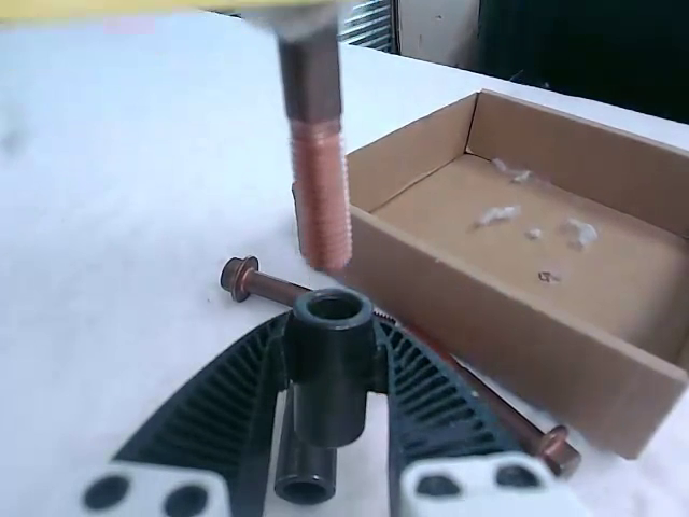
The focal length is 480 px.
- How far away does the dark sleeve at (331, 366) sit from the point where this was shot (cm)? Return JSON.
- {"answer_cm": 11.5}
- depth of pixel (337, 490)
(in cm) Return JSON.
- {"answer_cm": 16.0}
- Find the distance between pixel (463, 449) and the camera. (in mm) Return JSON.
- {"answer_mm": 87}
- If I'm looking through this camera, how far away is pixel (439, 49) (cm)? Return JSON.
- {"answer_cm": 105.0}
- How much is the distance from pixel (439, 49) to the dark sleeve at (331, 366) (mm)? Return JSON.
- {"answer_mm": 1066}
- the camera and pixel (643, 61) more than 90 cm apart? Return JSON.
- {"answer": false}
